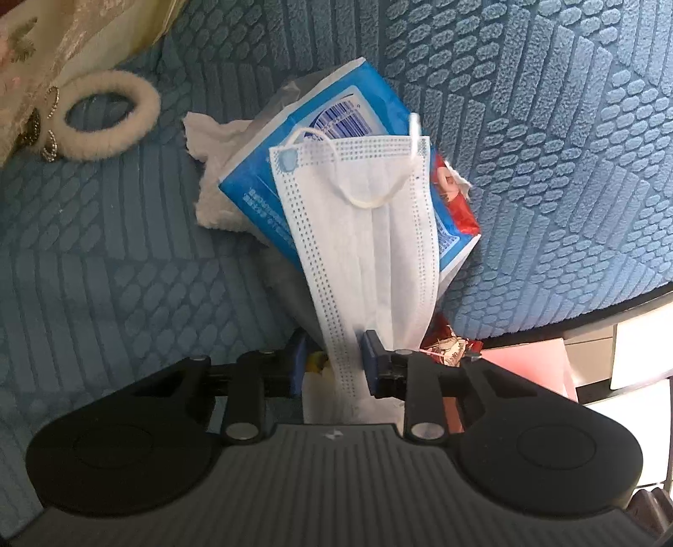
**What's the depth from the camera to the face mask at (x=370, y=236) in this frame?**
roughly 0.145 meters

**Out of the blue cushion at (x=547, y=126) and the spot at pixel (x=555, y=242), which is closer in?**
the blue cushion at (x=547, y=126)

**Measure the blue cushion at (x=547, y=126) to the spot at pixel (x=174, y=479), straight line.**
roughly 0.210 meters

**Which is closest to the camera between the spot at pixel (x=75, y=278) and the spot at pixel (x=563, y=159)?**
the spot at pixel (x=75, y=278)

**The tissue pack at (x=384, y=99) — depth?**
roughly 0.148 meters

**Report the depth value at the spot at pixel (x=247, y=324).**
roughly 0.160 meters

